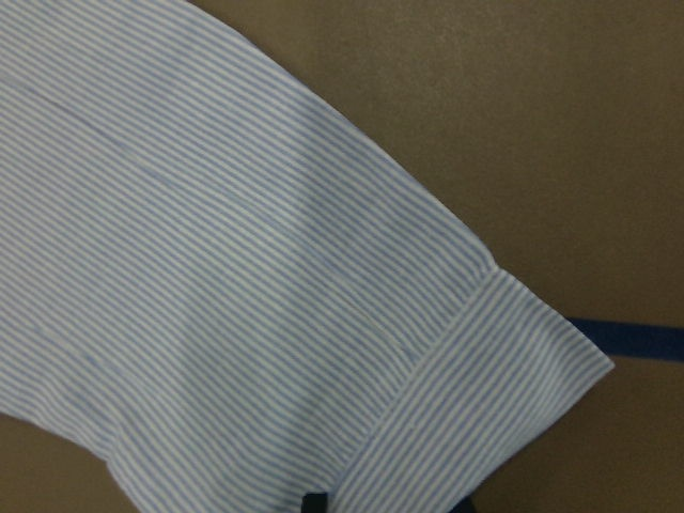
Judge whether the point at [111, 419] lies more than 37 cm away from the camera.

No

At what distance from the camera does the point at [100, 340] appear? Tell me briefly.

Depth: 16.8 cm.

Need depth of the point at [413, 131] from the camera. Tell me briefly.

Its depth is about 15.8 cm.

